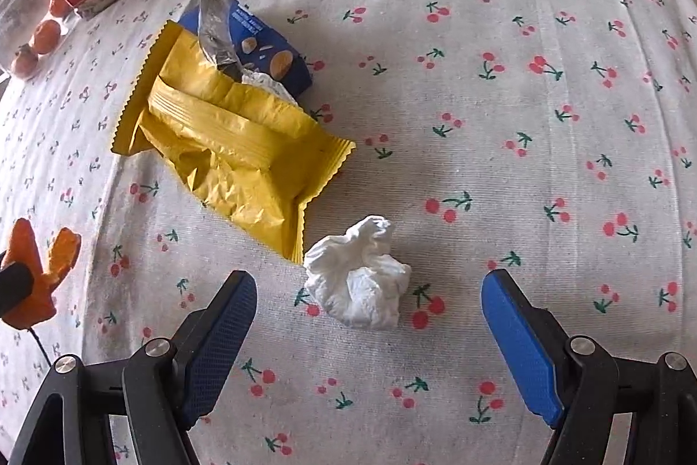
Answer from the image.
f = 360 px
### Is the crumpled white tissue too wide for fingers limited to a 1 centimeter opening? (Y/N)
Y.

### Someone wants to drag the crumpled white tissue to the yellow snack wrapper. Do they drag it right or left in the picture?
Left.

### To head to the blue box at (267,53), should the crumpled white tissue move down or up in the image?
Up.

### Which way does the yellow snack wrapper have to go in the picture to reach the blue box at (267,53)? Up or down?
Up.

